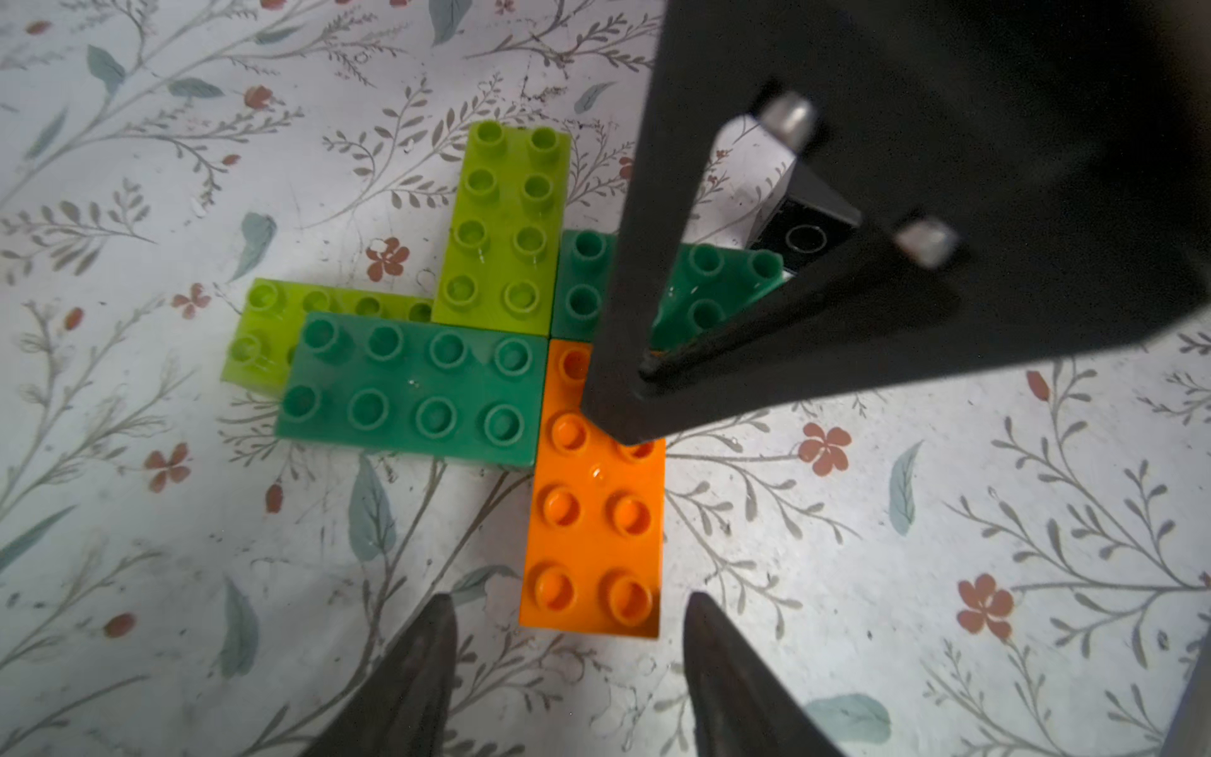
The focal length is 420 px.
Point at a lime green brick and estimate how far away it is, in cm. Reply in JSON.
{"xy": [505, 222], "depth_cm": 12.1}
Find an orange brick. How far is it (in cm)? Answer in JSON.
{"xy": [593, 524], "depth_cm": 10.0}
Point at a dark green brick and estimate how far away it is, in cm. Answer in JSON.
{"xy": [405, 393], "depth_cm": 10.5}
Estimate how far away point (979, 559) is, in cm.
13.2
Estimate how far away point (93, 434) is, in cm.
13.3
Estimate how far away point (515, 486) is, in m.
0.133
